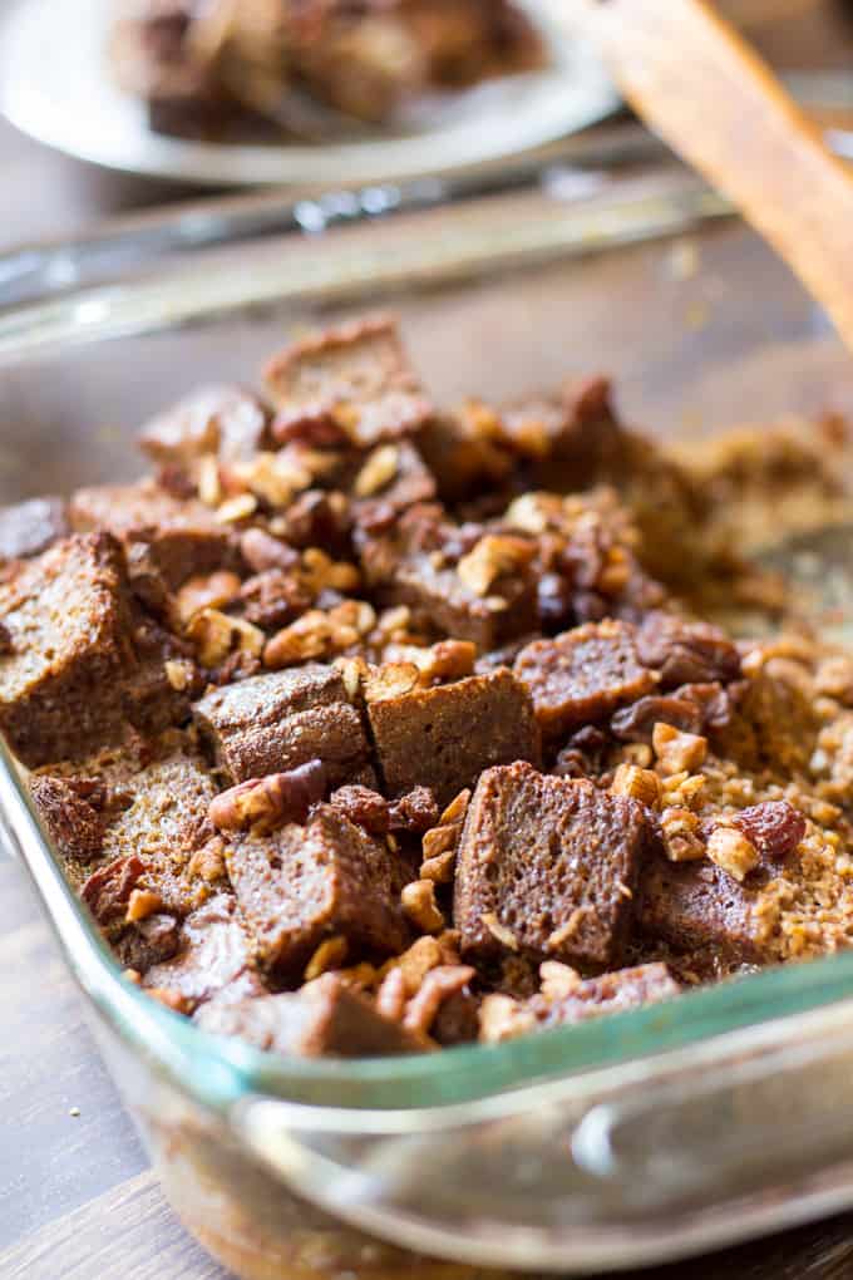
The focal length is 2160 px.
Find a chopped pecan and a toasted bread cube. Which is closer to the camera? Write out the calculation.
Chopped pecan: pixel (270, 801), depth ≈ 33.2 cm
Toasted bread cube: pixel (311, 1024), depth ≈ 29.3 cm
Compare the depths: 29.3 < 33.2
Closer: toasted bread cube
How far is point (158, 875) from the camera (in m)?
0.34
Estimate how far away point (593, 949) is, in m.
0.32
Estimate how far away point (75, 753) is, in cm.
36.4
